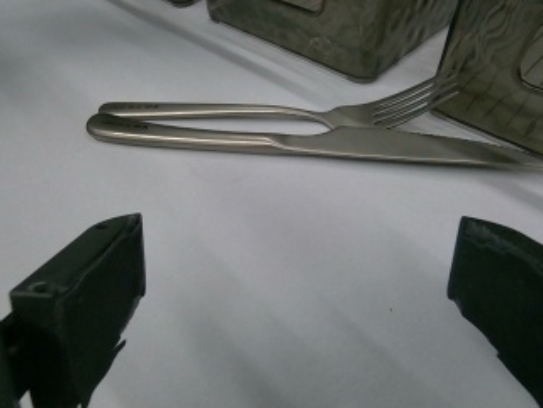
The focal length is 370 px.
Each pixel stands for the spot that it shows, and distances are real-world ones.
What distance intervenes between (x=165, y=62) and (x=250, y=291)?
0.601 feet

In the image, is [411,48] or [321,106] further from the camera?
[411,48]

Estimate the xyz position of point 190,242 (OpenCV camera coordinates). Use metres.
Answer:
(-0.034, 0.016, 0.153)

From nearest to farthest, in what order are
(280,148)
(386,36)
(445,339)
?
(445,339) → (280,148) → (386,36)

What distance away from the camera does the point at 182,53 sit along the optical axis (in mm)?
255

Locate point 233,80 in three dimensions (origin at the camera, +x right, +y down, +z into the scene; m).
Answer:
(-0.024, -0.076, 0.228)

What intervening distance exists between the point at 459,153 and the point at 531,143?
0.034 metres

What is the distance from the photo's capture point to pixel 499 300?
0.076 meters

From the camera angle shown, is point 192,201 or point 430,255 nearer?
point 430,255

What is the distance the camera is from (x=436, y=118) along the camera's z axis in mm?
194

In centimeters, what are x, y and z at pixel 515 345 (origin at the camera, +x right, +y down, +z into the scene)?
(4.8, 2.8, 7.3)

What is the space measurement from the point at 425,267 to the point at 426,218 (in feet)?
0.077

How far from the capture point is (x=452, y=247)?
143mm

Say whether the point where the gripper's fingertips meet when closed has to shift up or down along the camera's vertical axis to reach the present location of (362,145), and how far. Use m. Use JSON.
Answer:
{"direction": "up", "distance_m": 0.035}

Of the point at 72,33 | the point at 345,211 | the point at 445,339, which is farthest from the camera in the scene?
the point at 72,33

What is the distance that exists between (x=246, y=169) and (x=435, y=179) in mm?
86

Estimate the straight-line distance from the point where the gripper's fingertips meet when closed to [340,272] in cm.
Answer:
3.9

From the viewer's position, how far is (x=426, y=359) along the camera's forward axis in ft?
0.387

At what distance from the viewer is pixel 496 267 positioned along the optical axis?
3.02 inches

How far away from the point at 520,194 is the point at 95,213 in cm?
18.5

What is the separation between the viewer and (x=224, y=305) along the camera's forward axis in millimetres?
134

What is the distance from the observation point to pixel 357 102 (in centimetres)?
20.5

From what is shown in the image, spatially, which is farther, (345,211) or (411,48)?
(411,48)

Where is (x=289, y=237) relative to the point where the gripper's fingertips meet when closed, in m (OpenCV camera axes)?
(0.002, 0.007, 0.039)

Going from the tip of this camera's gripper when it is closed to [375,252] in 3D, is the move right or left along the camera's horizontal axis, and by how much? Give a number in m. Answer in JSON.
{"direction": "right", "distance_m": 0.035}

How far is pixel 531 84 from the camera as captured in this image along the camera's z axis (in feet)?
0.522
